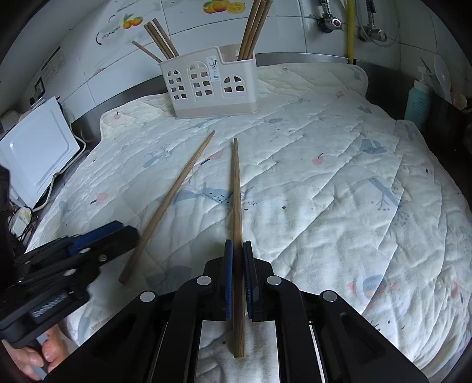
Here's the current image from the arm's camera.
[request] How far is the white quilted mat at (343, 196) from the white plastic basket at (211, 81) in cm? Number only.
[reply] 29.3
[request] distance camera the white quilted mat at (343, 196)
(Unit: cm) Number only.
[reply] 14.5
